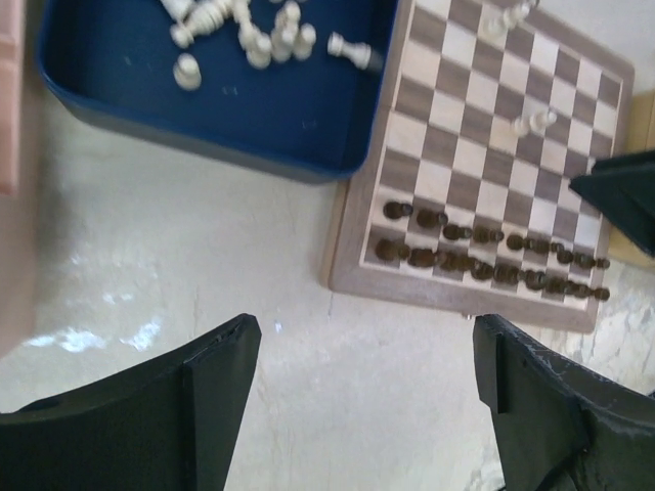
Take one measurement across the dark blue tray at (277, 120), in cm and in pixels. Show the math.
Physical span: about 19.0 cm
Edge pixels: (51, 91), (379, 91)
Apparent span = 379 - 51 = 328 px
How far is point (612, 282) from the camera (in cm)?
49.7
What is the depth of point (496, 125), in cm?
38.4
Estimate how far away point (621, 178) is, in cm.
30.4
